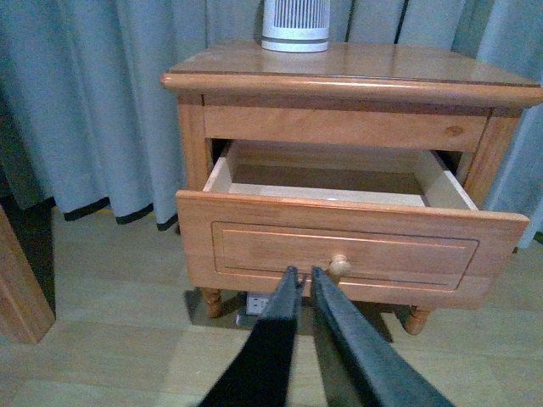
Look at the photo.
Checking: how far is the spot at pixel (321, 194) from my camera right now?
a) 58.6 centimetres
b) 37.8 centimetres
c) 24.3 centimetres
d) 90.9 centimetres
a
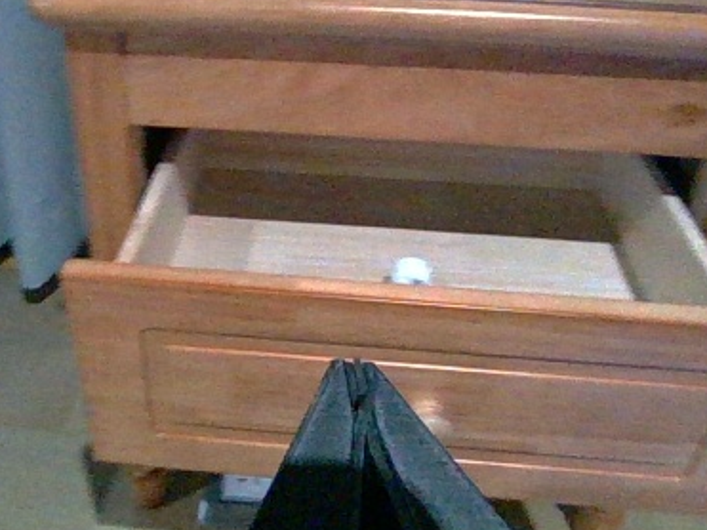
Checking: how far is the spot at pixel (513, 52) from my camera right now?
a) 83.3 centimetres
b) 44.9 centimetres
b
